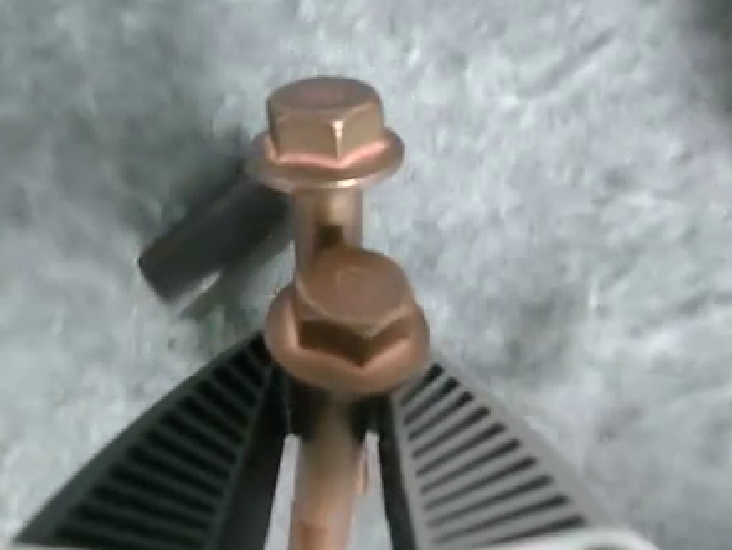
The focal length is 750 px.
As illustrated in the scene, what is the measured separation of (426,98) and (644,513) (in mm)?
103

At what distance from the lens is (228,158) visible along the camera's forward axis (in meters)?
0.157

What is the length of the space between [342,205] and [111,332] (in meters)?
0.081

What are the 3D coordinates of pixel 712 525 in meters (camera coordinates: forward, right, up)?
(0.174, 0.077, -0.055)

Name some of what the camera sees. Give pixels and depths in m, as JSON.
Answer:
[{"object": "loose sleeve", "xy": [211, 254], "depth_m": 0.148}, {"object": "copper bolt", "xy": [349, 329], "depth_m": 0.100}]

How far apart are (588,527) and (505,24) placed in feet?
0.353

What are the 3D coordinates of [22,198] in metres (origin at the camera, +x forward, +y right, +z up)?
(0.157, -0.072, 0.016)

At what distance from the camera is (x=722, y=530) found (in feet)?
0.571

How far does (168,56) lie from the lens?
0.505ft

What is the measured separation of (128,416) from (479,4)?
0.115 meters

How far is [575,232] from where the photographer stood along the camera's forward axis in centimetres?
16.3

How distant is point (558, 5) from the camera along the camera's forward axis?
15.6 centimetres

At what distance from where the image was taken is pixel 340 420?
0.114m

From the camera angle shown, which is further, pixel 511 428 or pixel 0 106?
pixel 0 106

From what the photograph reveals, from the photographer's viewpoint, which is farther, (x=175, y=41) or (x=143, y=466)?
(x=175, y=41)

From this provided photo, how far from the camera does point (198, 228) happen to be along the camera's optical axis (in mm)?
148

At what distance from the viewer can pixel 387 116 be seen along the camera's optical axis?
0.158 metres
